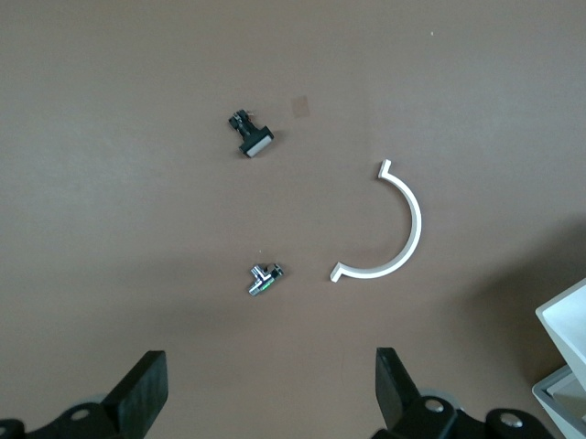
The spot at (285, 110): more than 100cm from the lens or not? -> Nope
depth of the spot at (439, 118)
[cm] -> Approximately 51.6cm
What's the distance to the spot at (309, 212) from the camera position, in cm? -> Approximately 53.6cm
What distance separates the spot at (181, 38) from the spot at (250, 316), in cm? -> Approximately 42.9cm
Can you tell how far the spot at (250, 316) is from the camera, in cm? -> Approximately 55.5cm
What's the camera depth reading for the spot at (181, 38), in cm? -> Approximately 51.4cm
